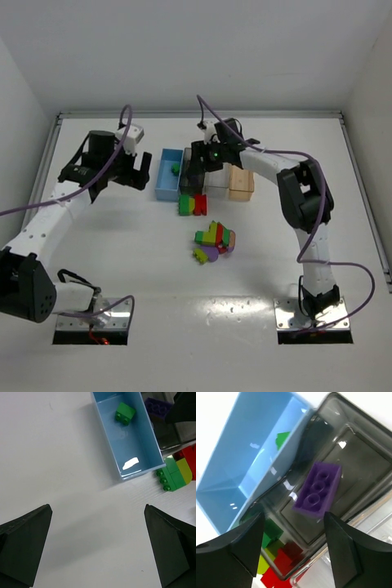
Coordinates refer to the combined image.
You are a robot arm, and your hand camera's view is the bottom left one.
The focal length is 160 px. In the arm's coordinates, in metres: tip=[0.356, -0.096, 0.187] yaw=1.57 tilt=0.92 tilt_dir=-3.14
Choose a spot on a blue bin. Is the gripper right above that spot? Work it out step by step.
Blue bin: pixel (134, 450)
Going straight down, the gripper lands at: (102, 501)
Gap right in the image ≈ 0.066 m
Gap up in the image ≈ 0.100 m
Image right, in the arm's axes = (cos(yaw), sin(yaw)) = (cos(1.57), sin(1.57)) = (0.001, 1.000)
Image up, in the arm's axes = (-sin(yaw), cos(yaw)) = (-1.000, 0.001)
Move = gap right × image right + gap up × image up = 0.066 × (0.001, 1.000) + 0.100 × (-1.000, 0.001) = (-0.100, 0.066) m
New position = tip + move = (0.356, -0.096) + (-0.100, 0.066) = (0.256, -0.030) m
Distance to move = √((-0.100)² + 0.066²) = 0.120 m
Lined up (within 0.02 m)? 0.120 ≥ 0.02, so no
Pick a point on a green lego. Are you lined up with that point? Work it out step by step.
Green lego: pixel (124, 413)
Going straight down, the gripper lands at: (102, 501)
Gap right in the image ≈ 0.044 m
Gap up in the image ≈ 0.158 m
Image right, in the arm's axes = (cos(yaw), sin(yaw)) = (cos(1.57), sin(1.57)) = (0.001, 1.000)
Image up, in the arm's axes = (-sin(yaw), cos(yaw)) = (-1.000, 0.001)
Move = gap right × image right + gap up × image up = 0.044 × (0.001, 1.000) + 0.158 × (-1.000, 0.001) = (-0.158, 0.044) m
New position = tip + move = (0.356, -0.096) + (-0.158, 0.044) = (0.198, -0.052) m
Distance to move = √((-0.158)² + 0.044²) = 0.164 m
Lined up (within 0.02 m)? 0.164 ≥ 0.02, so no
